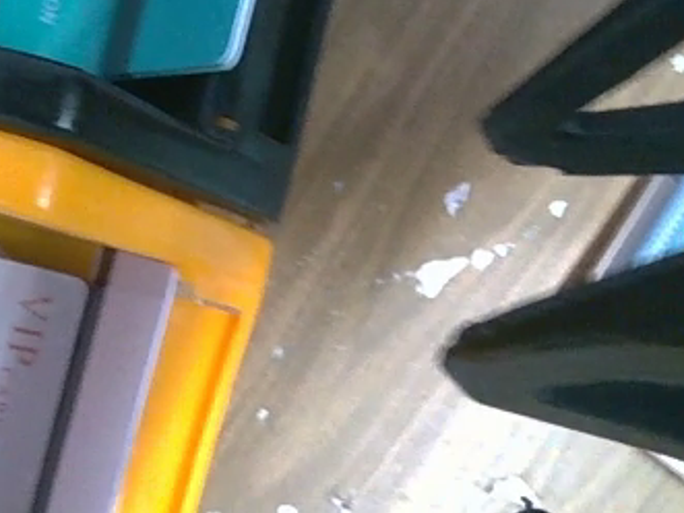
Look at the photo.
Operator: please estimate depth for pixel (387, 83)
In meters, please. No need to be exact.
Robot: It's about 0.20 metres away.
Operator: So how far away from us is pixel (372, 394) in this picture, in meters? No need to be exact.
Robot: That's 0.20 metres.
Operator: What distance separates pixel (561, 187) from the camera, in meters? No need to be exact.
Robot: 0.21 metres, roughly.
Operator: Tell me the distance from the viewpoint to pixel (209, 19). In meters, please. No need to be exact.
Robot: Close to 0.14 metres.
